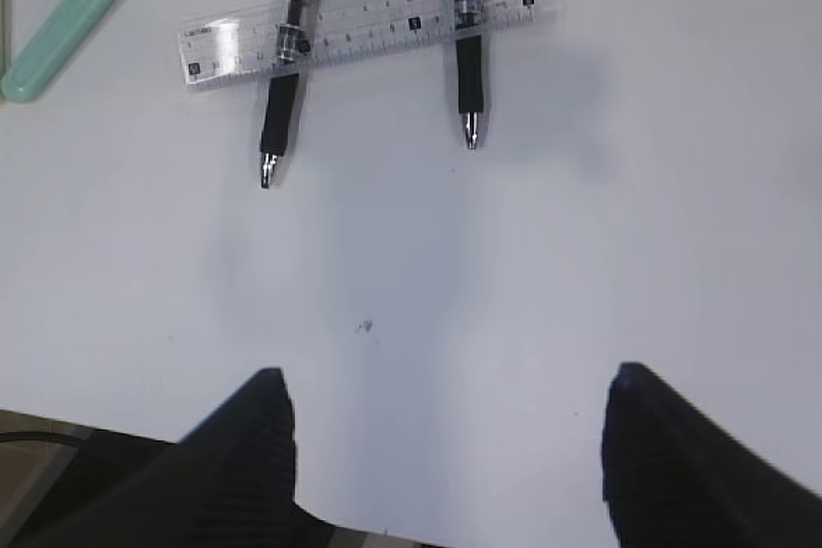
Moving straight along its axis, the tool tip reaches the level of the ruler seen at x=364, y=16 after 22 cm.
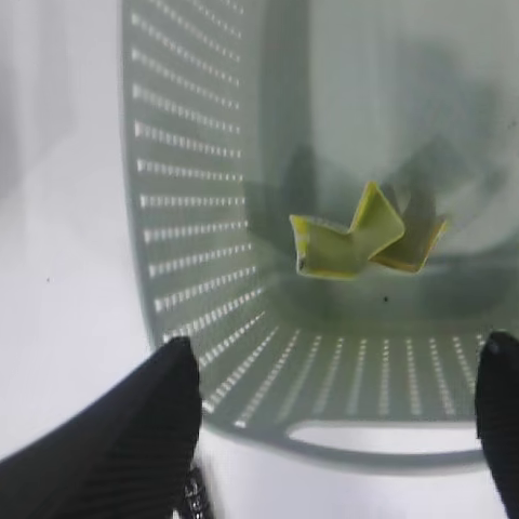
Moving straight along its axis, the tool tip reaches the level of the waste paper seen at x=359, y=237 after 9 cm.
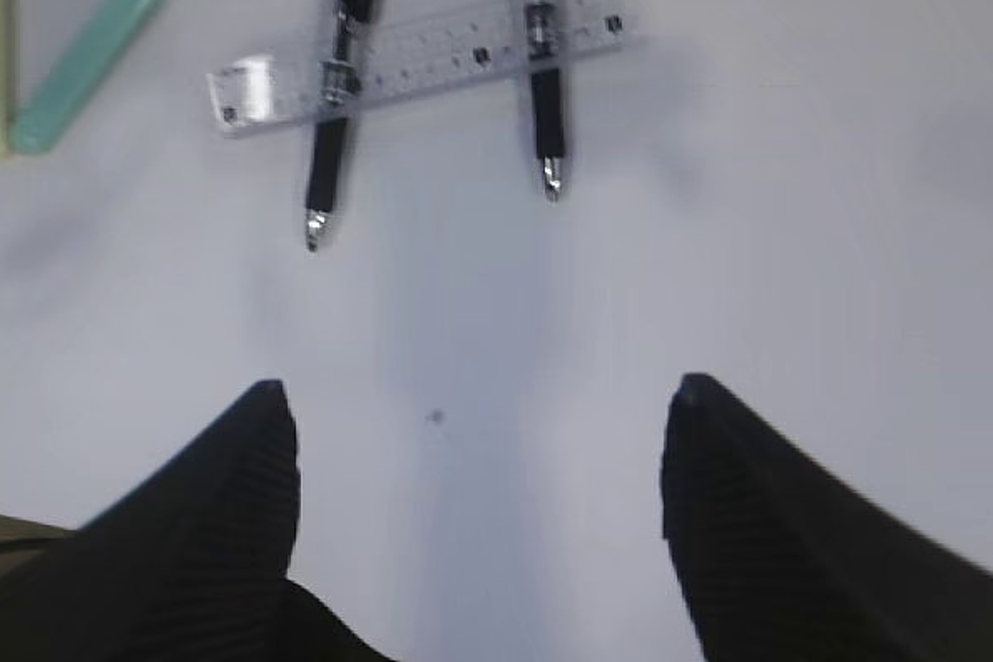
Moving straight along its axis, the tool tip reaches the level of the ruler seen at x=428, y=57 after 21 cm.
